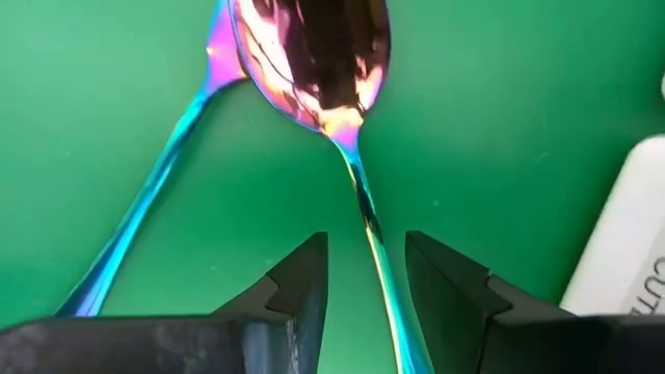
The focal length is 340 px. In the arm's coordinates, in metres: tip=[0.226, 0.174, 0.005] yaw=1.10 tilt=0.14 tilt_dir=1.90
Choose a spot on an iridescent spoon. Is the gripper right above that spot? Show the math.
Iridescent spoon: pixel (81, 305)
Where the gripper would land: (355, 225)
Offset right in the image ≈ -0.110 m
Offset up in the image ≈ -0.031 m
Image right, in the arm's axes = (cos(yaw), sin(yaw)) = (cos(1.10), sin(1.10)) = (0.454, 0.891)
Image up, in the arm's axes = (-sin(yaw), cos(yaw)) = (-0.891, 0.454)
Move = offset right · image right + offset up · image up = -0.110 · (0.454, 0.891) + (-0.031) · (-0.891, 0.454) = (-0.022, -0.112) m
Goal = tip + move = (0.226, 0.174) + (-0.022, -0.112) = (0.204, 0.062) m
Distance to move = √((-0.022)² + (-0.112)²) = 0.114 m
Lined up (within 0.02 m)? 0.114 ≥ 0.02, so no
